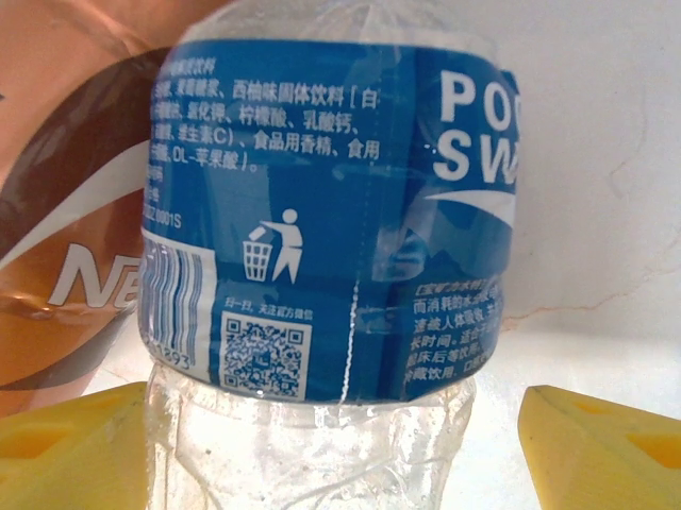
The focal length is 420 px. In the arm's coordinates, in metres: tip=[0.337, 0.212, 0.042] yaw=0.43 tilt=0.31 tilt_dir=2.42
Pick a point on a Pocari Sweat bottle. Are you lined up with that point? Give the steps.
Pocari Sweat bottle: at (330, 213)
Where the gripper would land: (344, 404)
Gap right in the image ~ 0.001 m
Gap up in the image ~ 0.046 m
Image right, in the arm's axes = (cos(yaw), sin(yaw)) = (cos(0.43), sin(0.43)) = (0.909, 0.417)
Image up, in the arm's axes = (-sin(yaw), cos(yaw)) = (-0.417, 0.909)
Move = gap right * image right + gap up * image up = 0.001 * (0.909, 0.417) + 0.046 * (-0.417, 0.909) = (-0.018, 0.042) m
Goal = tip + move = (0.337, 0.212) + (-0.018, 0.042) = (0.319, 0.254) m
Distance to move = sqrt((-0.018)**2 + 0.042**2) = 0.046 m
Lined up (within 0.02 m)? 0.046 >= 0.02, so no
